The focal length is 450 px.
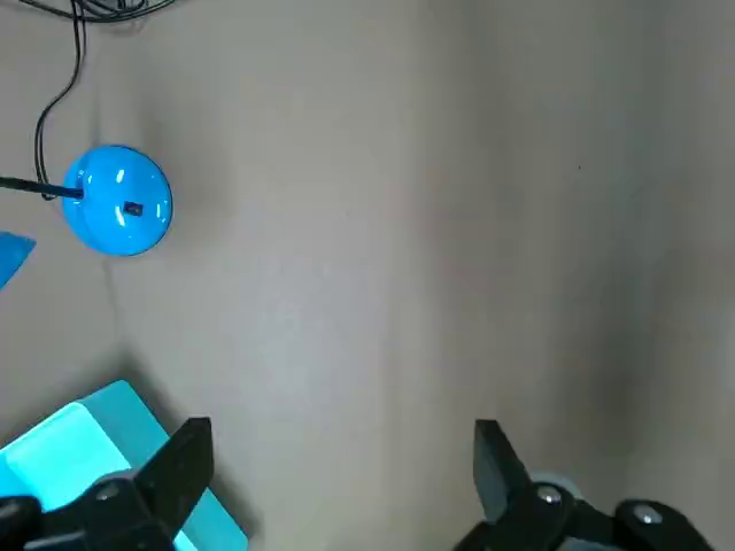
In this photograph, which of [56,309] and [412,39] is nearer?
[412,39]

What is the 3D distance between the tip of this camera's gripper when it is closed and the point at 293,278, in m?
0.449

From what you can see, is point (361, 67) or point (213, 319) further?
point (213, 319)

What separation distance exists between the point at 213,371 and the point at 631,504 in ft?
1.937

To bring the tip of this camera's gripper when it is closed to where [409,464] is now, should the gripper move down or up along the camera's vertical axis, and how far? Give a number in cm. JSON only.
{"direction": "down", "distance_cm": 20.7}

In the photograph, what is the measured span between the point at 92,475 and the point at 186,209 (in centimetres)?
40.3

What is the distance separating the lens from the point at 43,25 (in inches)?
21.62

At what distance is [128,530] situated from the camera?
0.256 feet

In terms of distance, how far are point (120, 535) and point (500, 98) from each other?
589mm

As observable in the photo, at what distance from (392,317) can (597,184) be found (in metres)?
0.316

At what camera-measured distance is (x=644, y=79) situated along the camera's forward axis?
549 millimetres

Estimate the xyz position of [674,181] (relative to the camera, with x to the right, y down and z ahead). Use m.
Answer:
(0.392, -0.128, 0.567)

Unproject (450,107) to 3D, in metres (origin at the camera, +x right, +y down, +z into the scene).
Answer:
(0.102, -0.219, 0.557)

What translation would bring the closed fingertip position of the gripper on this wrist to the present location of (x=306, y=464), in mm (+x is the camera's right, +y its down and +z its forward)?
(-82, 209, 474)

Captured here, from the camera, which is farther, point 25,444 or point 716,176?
point 25,444

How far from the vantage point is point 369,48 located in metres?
0.548

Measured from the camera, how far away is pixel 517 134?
561 mm

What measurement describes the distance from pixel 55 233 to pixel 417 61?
0.522 metres

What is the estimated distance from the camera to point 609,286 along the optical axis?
23.11 inches

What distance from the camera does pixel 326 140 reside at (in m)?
0.565

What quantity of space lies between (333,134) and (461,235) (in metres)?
0.208

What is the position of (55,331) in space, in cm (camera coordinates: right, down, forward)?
(-43.2, 6.8, 60.7)

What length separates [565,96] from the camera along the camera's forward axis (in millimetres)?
554

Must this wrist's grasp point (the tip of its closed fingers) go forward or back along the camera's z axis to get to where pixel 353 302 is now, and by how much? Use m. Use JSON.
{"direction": "forward", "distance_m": 0.439}

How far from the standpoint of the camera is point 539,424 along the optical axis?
61.6 centimetres
